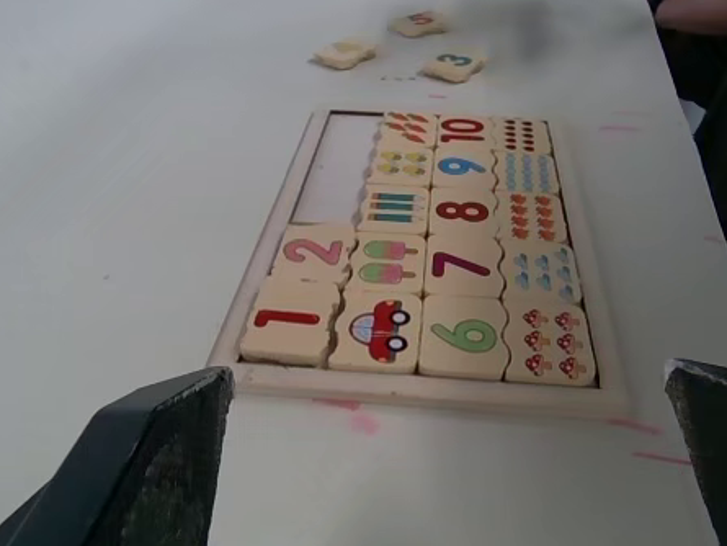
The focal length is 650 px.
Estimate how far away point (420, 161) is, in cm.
30.1
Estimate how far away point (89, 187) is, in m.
0.285
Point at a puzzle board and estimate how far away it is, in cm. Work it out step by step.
Location: (420, 273)
Edges: (257, 246), (596, 271)
Span in the image = √((596 − 257)² + (271 − 246)²) = 340 px
Physical span ≈ 13.1 cm
Distance = focal length × physical span / span in the image = 650 × 13.1 / 340 = 25.0 cm
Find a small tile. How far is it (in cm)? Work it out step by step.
Location: (378, 326)
Edges: (336, 329), (419, 335)
Span in the image = √((419 − 336)² + (335 − 329)²) = 83 px
Physical span ≈ 2.8 cm
Distance = focal length × physical span / span in the image = 650 × 2.8 / 83 = 21.9 cm
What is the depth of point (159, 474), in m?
0.071
